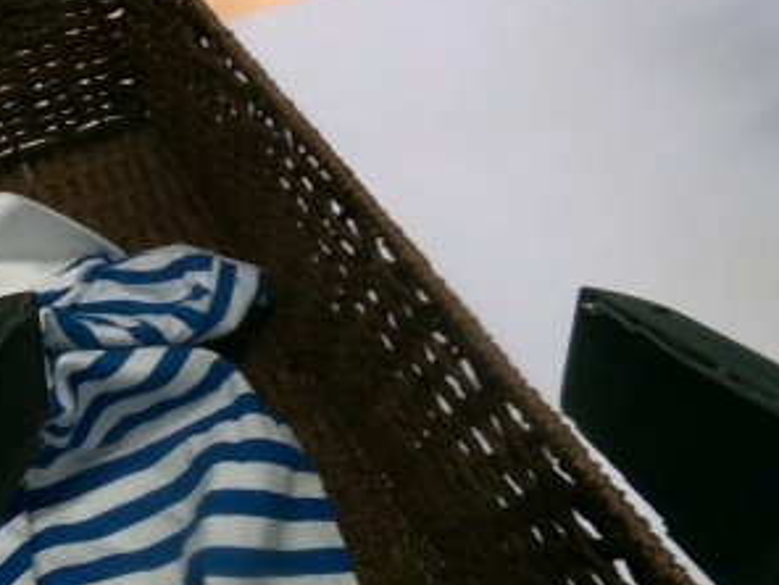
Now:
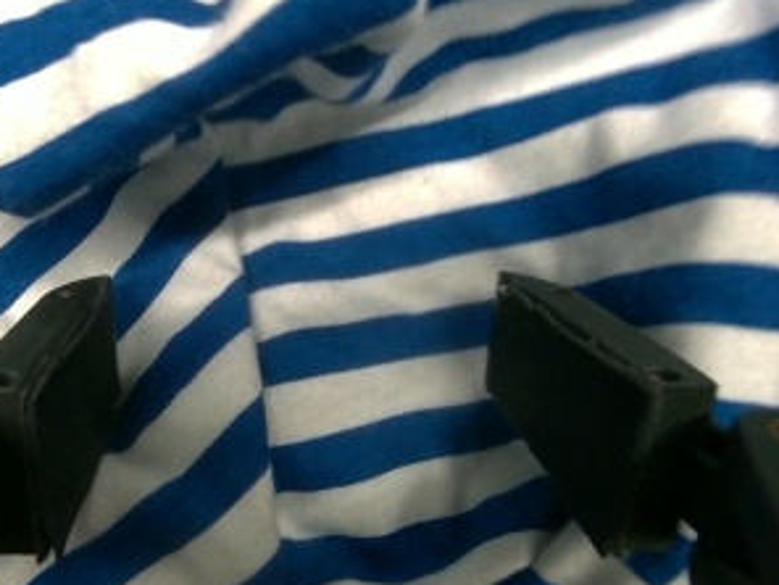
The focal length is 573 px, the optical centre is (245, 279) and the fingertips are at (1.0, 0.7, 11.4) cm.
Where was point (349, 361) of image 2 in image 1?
[87, 580]
